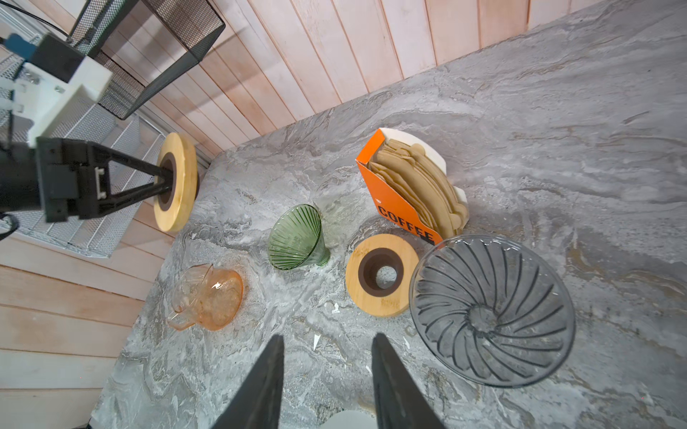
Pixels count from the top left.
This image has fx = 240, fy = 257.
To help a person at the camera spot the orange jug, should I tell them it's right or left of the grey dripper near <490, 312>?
left
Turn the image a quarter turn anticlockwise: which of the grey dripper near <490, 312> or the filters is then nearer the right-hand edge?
the grey dripper
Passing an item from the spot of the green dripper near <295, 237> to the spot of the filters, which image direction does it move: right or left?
right
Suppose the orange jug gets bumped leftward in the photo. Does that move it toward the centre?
no
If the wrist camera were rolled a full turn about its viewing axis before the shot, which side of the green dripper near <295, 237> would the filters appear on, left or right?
right
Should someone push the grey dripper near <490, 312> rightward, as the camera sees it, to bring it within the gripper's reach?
no
